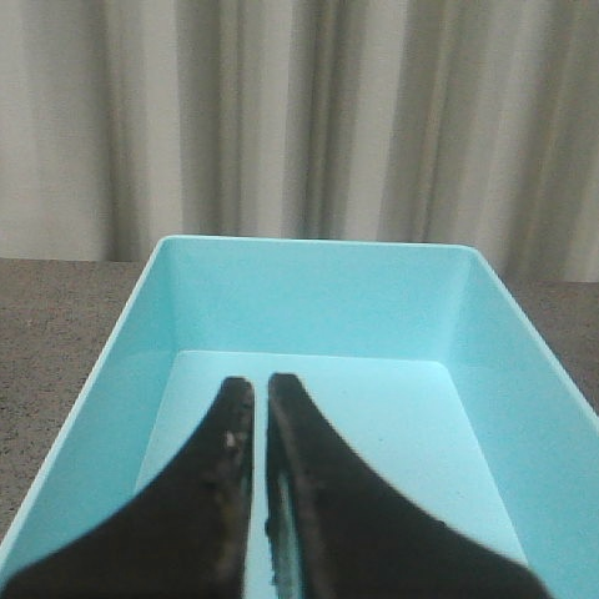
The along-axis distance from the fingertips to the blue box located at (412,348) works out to 34.2 cm.
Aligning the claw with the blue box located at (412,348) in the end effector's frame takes 12.8 cm to the right and 15.7 cm down.
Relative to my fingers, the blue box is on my right.
